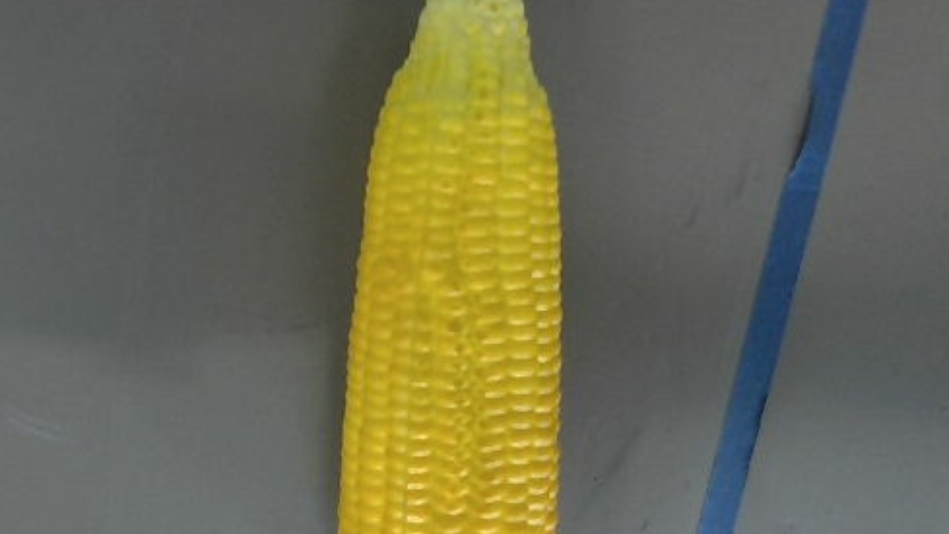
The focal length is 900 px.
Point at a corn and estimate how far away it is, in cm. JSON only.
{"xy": [447, 513], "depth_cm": 19.3}
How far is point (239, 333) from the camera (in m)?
0.228
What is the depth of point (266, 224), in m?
0.223
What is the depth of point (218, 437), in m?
0.233
